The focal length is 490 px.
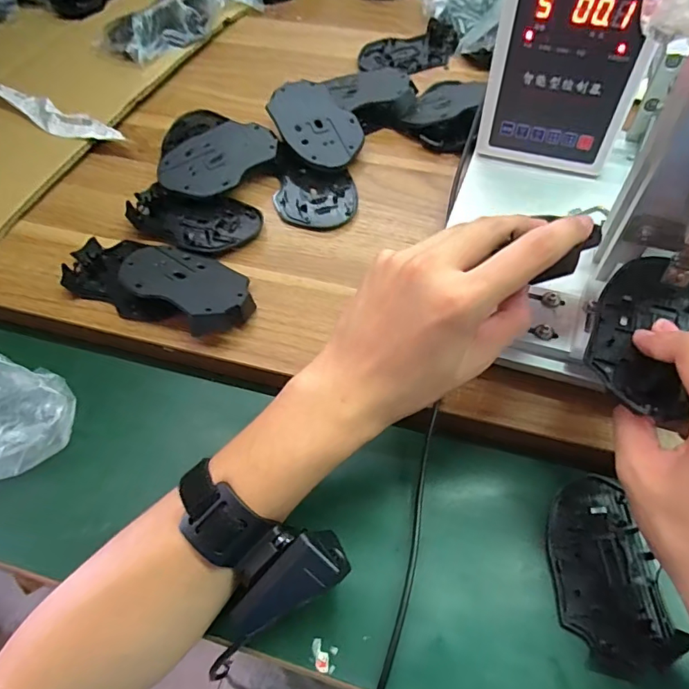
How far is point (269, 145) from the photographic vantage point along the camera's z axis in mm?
493

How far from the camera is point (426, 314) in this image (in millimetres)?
236

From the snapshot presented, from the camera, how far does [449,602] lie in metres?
0.293

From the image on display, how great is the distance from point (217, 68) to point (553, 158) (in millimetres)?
396

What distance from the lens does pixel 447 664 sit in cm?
27.2

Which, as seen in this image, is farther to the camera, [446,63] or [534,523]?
[446,63]

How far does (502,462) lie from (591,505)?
0.209 feet

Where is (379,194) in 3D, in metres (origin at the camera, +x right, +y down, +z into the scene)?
(0.033, -0.134, 0.477)

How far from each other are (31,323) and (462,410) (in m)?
0.354

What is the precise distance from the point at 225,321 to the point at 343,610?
22.3 centimetres

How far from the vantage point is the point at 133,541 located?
26.3cm

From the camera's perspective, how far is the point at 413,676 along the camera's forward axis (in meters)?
0.269

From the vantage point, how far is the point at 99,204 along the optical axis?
492 mm

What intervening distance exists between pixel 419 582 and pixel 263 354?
198 millimetres

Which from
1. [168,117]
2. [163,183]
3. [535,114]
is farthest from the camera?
[168,117]

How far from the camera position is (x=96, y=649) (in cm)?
24.3

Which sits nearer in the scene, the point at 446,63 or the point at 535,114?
the point at 535,114

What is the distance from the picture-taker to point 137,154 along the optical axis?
1.749 feet

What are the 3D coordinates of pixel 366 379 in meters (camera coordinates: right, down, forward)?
(0.012, 0.020, 0.256)

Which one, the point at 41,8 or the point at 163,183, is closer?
the point at 163,183

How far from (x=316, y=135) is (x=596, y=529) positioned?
0.416 meters

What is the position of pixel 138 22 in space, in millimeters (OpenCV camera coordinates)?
(-219, -337, 588)

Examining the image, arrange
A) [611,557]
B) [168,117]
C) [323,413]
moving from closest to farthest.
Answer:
1. [323,413]
2. [611,557]
3. [168,117]
